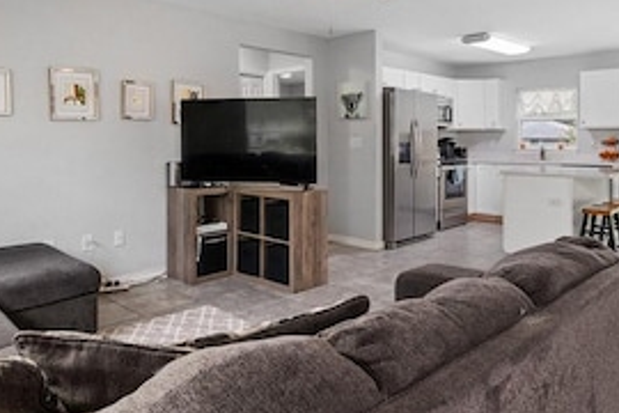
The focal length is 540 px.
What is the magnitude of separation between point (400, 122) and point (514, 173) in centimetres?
132

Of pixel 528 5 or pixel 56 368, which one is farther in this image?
pixel 528 5

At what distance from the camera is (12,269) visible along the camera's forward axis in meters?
3.17

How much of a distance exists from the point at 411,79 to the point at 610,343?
561 cm

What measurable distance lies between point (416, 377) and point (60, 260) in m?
2.96

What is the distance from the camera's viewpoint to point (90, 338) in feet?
3.36

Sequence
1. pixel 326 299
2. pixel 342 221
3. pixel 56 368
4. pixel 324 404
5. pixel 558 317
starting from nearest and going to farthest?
pixel 324 404, pixel 56 368, pixel 558 317, pixel 326 299, pixel 342 221

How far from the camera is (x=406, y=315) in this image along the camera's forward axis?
3.57 ft

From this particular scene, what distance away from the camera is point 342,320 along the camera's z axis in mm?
1272

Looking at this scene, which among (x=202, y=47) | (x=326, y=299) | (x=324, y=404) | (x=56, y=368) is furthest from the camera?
(x=202, y=47)

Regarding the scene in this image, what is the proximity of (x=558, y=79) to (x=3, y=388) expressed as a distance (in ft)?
24.4

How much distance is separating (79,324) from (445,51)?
529cm

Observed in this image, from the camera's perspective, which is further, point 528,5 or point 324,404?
point 528,5

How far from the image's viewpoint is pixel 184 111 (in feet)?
14.9

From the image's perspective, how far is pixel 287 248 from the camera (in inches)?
172

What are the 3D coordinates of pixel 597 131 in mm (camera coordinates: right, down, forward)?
(3759, -1002, 6747)

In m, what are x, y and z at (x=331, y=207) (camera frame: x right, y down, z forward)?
(0.29, -0.04, 6.38)

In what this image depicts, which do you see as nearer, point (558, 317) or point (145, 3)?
point (558, 317)

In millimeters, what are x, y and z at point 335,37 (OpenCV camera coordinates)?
(324, -1953, 5937)

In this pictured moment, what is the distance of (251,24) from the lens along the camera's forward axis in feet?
17.1

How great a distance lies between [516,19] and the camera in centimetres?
482

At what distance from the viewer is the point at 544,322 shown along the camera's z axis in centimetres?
126

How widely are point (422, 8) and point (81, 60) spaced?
2.83m
